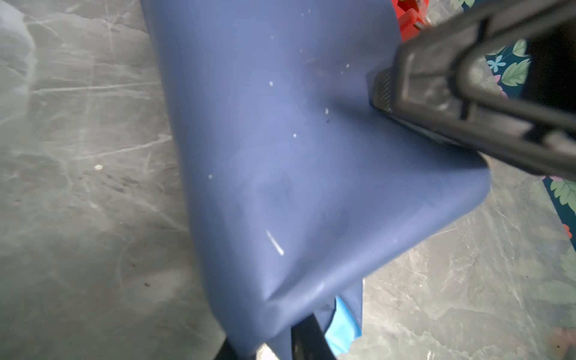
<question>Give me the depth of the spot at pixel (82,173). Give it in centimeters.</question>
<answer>Around 10.5 cm.</answer>
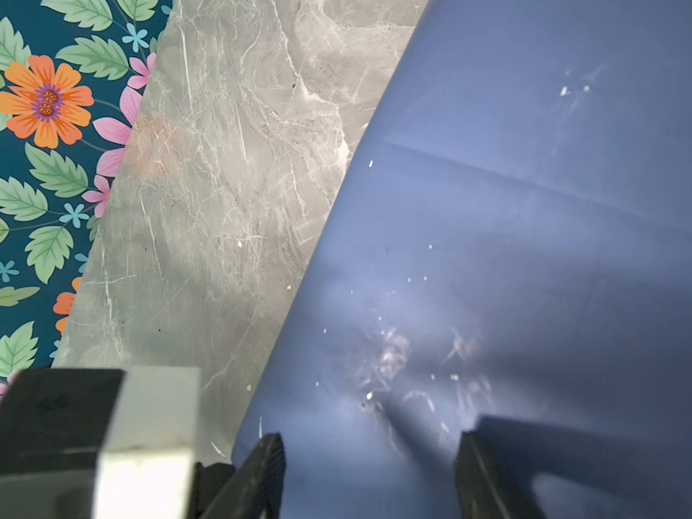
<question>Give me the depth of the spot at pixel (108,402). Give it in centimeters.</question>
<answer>Around 9.8 cm.</answer>
